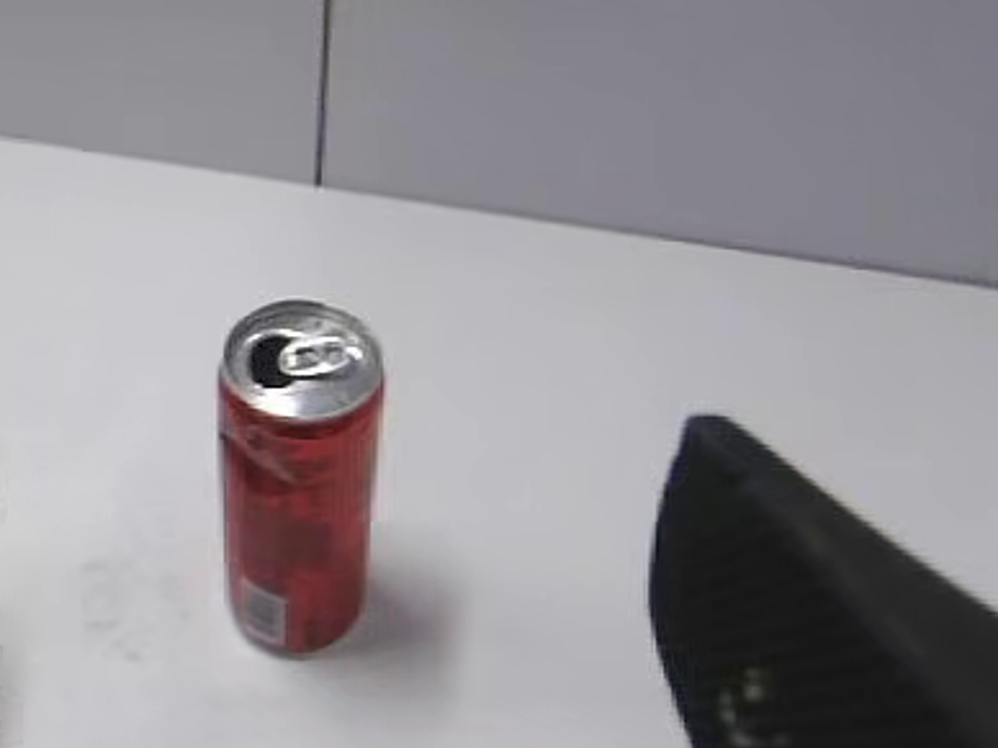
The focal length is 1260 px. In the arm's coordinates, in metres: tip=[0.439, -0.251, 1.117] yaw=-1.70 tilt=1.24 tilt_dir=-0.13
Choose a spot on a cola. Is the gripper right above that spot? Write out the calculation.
Cola: at (299, 512)
Where the gripper would land: below the image
Error right in the image ≈ -0.006 m
Error up in the image ≈ 0.176 m
Image right, in the arm's axes = (cos(yaw), sin(yaw)) = (cos(-1.70), sin(-1.70)) = (-0.129, -0.992)
Image up, in the arm's axes = (-sin(yaw), cos(yaw)) = (0.992, -0.129)
Move = error right × image right + error up × image up = -0.006 × (-0.129, -0.992) + 0.176 × (0.992, -0.129) = (0.175, -0.017) m
Target = tip + move = (0.439, -0.251) + (0.175, -0.017) = (0.614, -0.268) m
Length of the move = √(0.175² + (-0.017)²) = 0.176 m
Lined up (within 0.02 m)? 0.176 ≥ 0.02, so no
